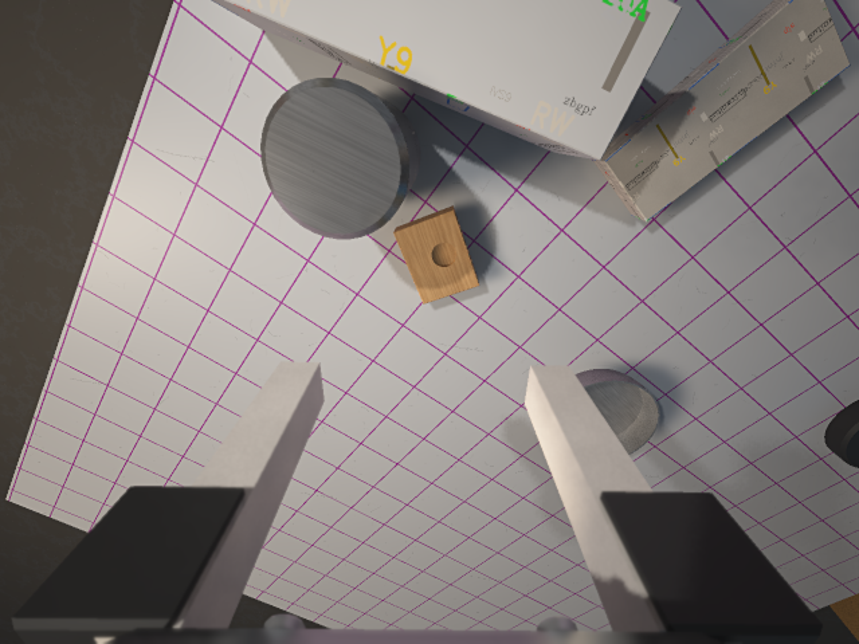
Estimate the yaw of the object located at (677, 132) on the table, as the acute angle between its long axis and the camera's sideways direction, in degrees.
44
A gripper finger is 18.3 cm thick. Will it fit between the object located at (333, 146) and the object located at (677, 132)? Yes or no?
No.
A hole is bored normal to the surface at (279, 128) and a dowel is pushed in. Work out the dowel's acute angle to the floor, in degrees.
90
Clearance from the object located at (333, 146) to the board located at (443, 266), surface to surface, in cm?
1.9
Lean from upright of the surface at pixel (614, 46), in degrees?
90
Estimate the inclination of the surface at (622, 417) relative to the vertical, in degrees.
90
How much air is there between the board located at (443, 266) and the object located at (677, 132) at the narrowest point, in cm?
10.7
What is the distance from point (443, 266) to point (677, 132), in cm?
18.0
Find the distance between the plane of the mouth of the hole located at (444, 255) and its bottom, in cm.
0.5
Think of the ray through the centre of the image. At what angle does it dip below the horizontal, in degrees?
63
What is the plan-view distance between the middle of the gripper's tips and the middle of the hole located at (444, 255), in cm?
0.9
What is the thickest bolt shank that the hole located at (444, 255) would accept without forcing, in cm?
2.0
